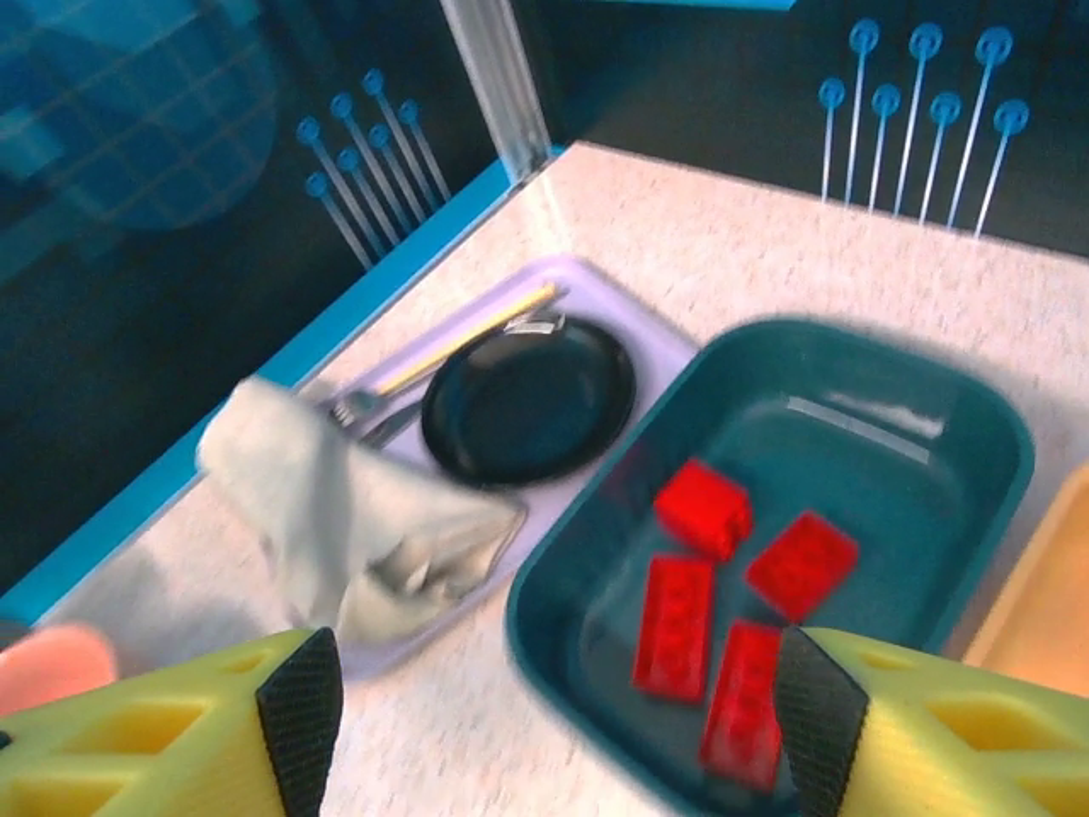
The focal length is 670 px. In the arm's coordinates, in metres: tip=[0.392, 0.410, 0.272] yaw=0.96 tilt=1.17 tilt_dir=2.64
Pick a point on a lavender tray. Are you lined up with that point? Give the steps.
Lavender tray: pixel (640, 334)
Spot straight below the gripper: below the image
Error right in the image ~ 0.003 m
Error up in the image ~ 0.317 m
Image right, in the arm's axes = (cos(yaw), sin(yaw)) = (cos(0.96), sin(0.96)) = (0.574, 0.819)
Image up, in the arm's axes = (-sin(yaw), cos(yaw)) = (-0.819, 0.574)
Move = error right * image right + error up * image up = 0.003 * (0.574, 0.819) + 0.317 * (-0.819, 0.574) = (-0.258, 0.184) m
Goal = tip + move = (0.392, 0.410) + (-0.258, 0.184) = (0.134, 0.594) m
Length of the move = sqrt((-0.258)**2 + 0.184**2) = 0.317 m
Lined up (within 0.02 m)? 0.317 >= 0.02, so no
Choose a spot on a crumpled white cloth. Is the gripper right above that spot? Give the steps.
Crumpled white cloth: pixel (342, 511)
Spot straight below the gripper: below the image
Error right in the image ~ -0.199 m
Error up in the image ~ 0.196 m
Image right, in the arm's axes = (cos(yaw), sin(yaw)) = (cos(0.96), sin(0.96)) = (0.574, 0.819)
Image up, in the arm's axes = (-sin(yaw), cos(yaw)) = (-0.819, 0.574)
Move = error right * image right + error up * image up = -0.199 * (0.574, 0.819) + 0.196 * (-0.819, 0.574) = (-0.275, -0.050) m
Goal = tip + move = (0.392, 0.410) + (-0.275, -0.050) = (0.117, 0.360) m
Length of the move = sqrt((-0.275)**2 + (-0.050)**2) = 0.280 m
Lined up (within 0.02 m)? 0.280 >= 0.02, so no
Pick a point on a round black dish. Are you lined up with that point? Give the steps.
Round black dish: pixel (528, 402)
Spot straight below the gripper: below the image
Error right in the image ~ -0.077 m
Error up in the image ~ 0.266 m
Image right, in the arm's axes = (cos(yaw), sin(yaw)) = (cos(0.96), sin(0.96)) = (0.574, 0.819)
Image up, in the arm's axes = (-sin(yaw), cos(yaw)) = (-0.819, 0.574)
Move = error right * image right + error up * image up = -0.077 * (0.574, 0.819) + 0.266 * (-0.819, 0.574) = (-0.262, 0.090) m
Goal = tip + move = (0.392, 0.410) + (-0.262, 0.090) = (0.130, 0.500) m
Length of the move = sqrt((-0.262)**2 + 0.090**2) = 0.277 m
Lined up (within 0.02 m)? 0.277 >= 0.02, so no
